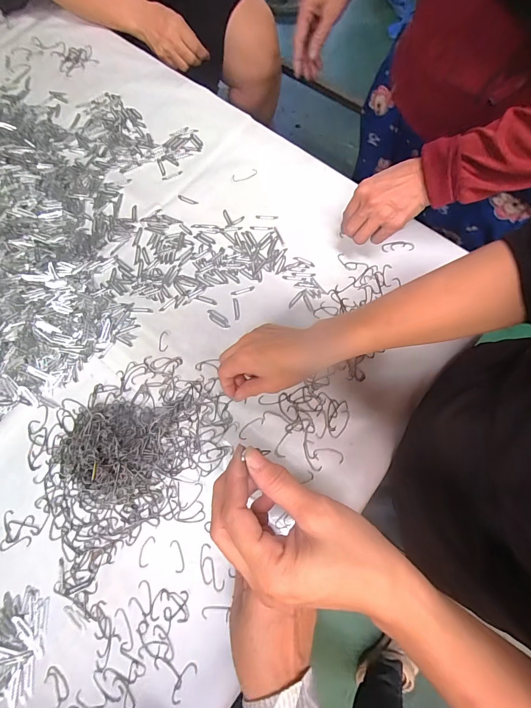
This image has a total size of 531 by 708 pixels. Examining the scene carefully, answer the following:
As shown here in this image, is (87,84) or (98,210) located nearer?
(98,210)

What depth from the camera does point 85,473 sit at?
38.1 centimetres

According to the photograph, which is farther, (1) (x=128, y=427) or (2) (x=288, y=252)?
(2) (x=288, y=252)

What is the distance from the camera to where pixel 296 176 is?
523 millimetres

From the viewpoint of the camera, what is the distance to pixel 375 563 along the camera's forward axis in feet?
0.593

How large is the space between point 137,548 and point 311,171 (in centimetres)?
57.5

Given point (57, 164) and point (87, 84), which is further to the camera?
point (87, 84)

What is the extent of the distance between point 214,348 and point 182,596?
0.944 ft

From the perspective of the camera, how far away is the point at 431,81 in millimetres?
436

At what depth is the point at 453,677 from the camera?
0.176 metres

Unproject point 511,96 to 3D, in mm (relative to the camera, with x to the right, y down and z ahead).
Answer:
(283, -296, 384)

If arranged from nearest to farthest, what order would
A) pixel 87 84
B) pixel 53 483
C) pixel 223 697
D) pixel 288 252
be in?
pixel 223 697 < pixel 53 483 < pixel 288 252 < pixel 87 84

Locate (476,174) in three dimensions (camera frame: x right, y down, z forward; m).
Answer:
(0.223, -0.190, 0.352)

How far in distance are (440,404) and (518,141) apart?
273 mm

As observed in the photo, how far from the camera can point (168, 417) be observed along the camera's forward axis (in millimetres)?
419

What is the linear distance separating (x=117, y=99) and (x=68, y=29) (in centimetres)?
21.8

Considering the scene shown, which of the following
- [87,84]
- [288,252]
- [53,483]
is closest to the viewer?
[53,483]

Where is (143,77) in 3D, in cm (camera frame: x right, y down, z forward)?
(-21.6, -49.0, 59.2)

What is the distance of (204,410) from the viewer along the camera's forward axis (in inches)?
16.80

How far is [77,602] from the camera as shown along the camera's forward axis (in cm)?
37.2

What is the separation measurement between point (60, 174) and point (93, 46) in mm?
302

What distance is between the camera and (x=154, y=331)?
460 millimetres

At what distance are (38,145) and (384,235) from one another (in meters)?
0.567
